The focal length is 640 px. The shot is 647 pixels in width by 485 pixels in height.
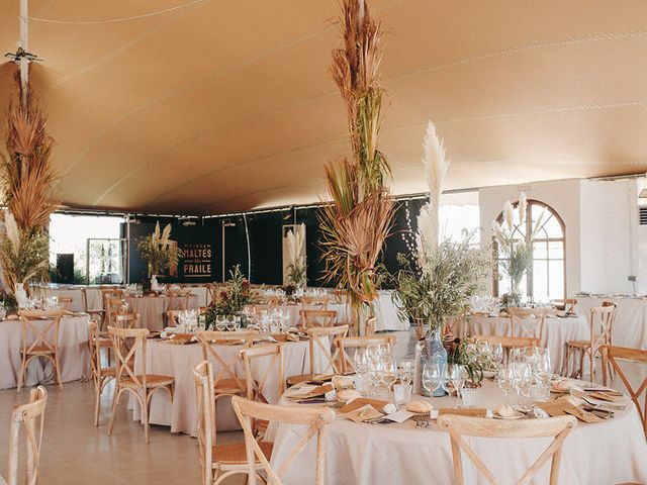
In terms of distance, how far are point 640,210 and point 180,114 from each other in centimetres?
877

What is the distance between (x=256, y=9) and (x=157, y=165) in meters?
7.53

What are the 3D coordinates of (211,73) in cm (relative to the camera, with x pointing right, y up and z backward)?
(-187, 284, -1068)

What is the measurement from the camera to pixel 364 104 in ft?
16.3

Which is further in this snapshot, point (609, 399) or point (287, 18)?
point (287, 18)

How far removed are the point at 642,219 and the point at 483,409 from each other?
9.68 metres

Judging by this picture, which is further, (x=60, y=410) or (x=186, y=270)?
(x=186, y=270)

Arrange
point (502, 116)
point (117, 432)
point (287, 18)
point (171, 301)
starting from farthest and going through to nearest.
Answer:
1. point (171, 301)
2. point (502, 116)
3. point (287, 18)
4. point (117, 432)

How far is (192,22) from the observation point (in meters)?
9.16

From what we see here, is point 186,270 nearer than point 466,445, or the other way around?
point 466,445

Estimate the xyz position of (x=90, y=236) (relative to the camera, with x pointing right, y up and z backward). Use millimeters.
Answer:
(-6767, 161, -18516)

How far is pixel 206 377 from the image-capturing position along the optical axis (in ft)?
11.2

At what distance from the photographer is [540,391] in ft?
11.1

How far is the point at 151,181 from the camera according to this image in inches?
648

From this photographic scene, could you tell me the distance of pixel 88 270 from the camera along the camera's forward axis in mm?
18281

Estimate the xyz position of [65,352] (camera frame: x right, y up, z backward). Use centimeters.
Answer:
(-343, -146, -846)

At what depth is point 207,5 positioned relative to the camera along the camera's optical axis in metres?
8.76

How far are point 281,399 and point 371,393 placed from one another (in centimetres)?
51

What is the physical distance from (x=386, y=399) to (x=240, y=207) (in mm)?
16253

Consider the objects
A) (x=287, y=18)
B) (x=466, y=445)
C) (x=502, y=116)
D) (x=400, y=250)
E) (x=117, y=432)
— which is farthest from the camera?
(x=400, y=250)

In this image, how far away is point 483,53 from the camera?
8781 mm

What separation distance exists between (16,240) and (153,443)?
183 inches

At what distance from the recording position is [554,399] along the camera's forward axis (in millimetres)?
3426
